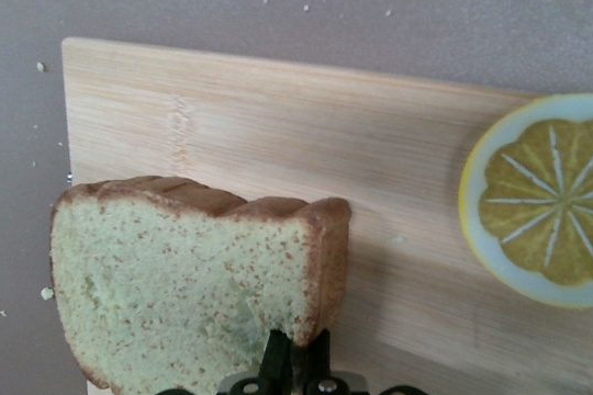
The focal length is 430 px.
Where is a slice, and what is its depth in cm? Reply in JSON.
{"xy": [569, 195], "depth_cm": 11.2}
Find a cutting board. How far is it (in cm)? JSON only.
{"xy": [575, 384], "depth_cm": 12.6}
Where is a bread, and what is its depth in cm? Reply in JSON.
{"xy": [178, 272], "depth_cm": 15.9}
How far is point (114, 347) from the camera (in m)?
0.187
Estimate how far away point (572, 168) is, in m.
0.110
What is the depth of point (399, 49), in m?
0.137
